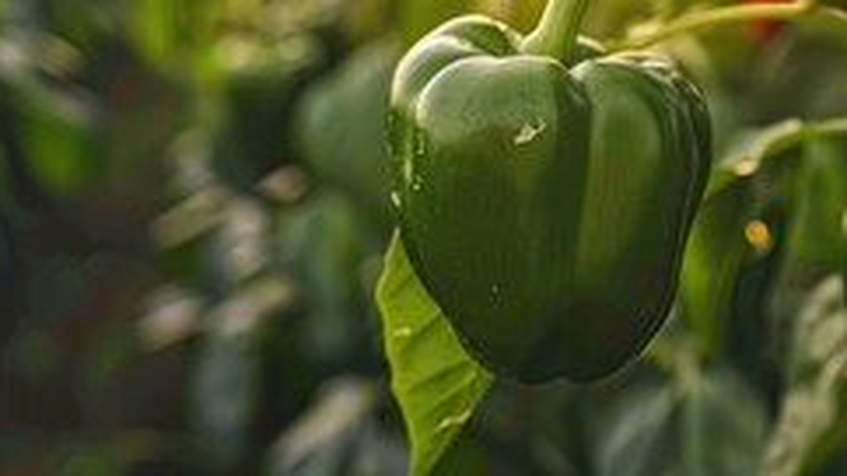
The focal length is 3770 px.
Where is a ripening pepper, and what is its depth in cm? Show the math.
Pixel: (544, 194)
Edge pixels: (481, 19), (610, 372)
Apparent size = √((610 − 481)² + (372 − 19)²) = 376 px
Physical size ≈ 10.5 cm
Depth = focal length × physical size / apparent size = 3770 × 10.5 / 376 = 105.3 cm
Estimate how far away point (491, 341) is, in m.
1.061
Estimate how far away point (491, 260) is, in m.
1.047
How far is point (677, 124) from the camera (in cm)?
106.0
